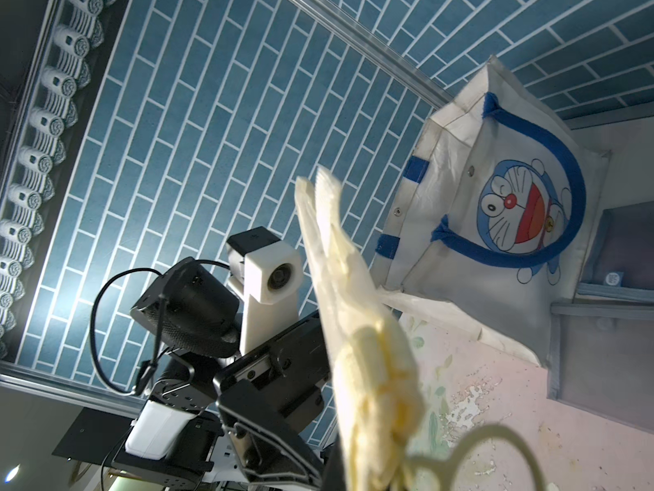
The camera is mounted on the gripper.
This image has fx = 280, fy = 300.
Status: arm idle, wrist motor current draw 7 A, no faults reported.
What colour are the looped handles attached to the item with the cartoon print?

Blue

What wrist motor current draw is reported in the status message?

7 A

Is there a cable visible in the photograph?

Yes, a black cable is visible.

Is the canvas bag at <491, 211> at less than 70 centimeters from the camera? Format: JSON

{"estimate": true}

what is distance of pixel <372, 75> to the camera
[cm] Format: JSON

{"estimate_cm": 64.5}

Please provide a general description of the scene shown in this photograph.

The photograph shows a robotic setup with black and white components and cables in front of a tiled backdrop. A pale bag with a printed cartoon character rests on a worn pink surface beside greyish trays. A pale yellow, translucent object extends upward through the centre of the view.

